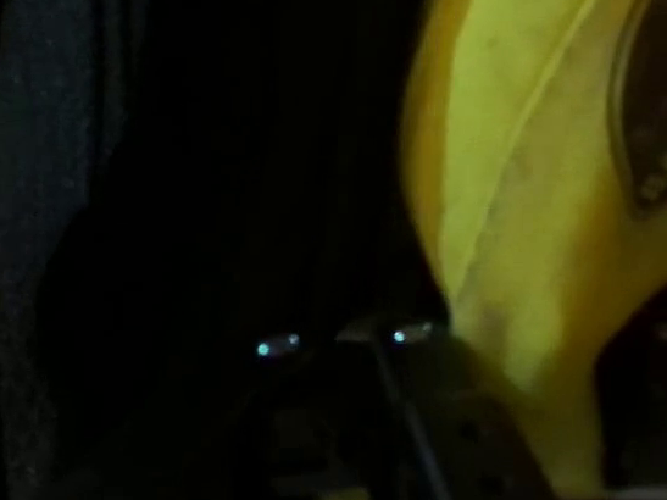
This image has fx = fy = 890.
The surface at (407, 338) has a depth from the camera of 126 mm.
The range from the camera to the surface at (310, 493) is 123 mm.
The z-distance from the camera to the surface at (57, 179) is 136 mm.
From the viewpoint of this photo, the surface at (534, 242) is 126 mm away.
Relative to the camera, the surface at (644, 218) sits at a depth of 125 mm.
